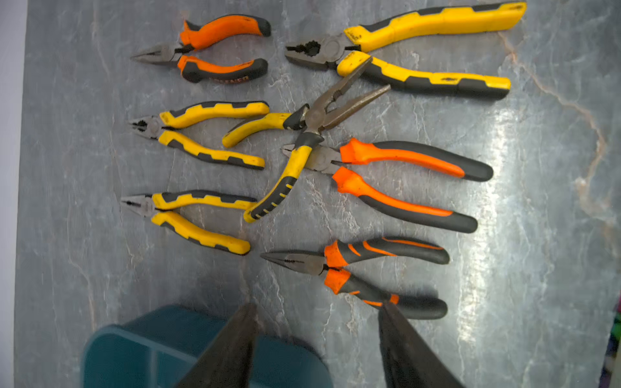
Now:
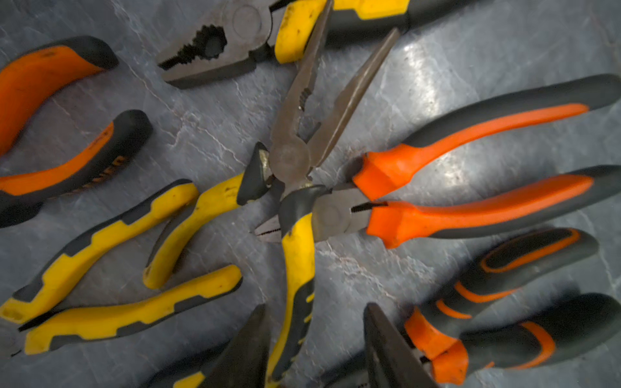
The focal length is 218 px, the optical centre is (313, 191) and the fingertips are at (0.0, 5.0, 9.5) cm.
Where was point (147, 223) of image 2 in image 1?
[241, 112]
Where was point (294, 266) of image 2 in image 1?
[290, 165]
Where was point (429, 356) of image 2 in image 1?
[328, 263]
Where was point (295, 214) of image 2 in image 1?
[303, 142]
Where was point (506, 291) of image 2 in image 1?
[385, 251]
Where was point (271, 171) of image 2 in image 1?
[304, 118]
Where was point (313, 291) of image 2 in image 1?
[292, 185]
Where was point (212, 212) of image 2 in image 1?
[269, 122]
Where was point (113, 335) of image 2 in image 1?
[195, 155]
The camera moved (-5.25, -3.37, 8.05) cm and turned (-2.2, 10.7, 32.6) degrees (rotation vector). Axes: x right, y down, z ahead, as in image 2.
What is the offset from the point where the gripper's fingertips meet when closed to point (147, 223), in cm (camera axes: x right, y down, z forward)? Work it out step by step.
Match in image 1: (241, 112)
Lens distortion: small, but non-square pixels can throw off triangulation
Depth by eye: about 10.9 cm
Right of the camera = (x - centre x) * depth / focal length = (147 - 313) * 10.9 / 218 = -8.3 cm
Down from the camera = (y - centre y) * depth / focal length = (223 - 191) * 10.9 / 218 = 1.6 cm
Offset = (right, down, depth) - fingertips = (-8.3, 1.6, 10.9) - (0.0, 5.0, 9.5) = (-8.3, -3.4, 1.4) cm
Between the fingers? no
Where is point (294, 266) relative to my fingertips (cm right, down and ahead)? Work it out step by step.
Match in image 1: (290, 165)
Lens distortion: small, but non-square pixels can throw off triangulation
Depth by eye: about 9.4 cm
Right of the camera: about -0.8 cm
Down from the camera: about 3.0 cm
Offset = (right, down, depth) - fingertips = (-0.8, 3.0, 9.4) - (0.0, 5.0, 9.5) = (-0.8, -2.0, -0.1) cm
Between the fingers? no
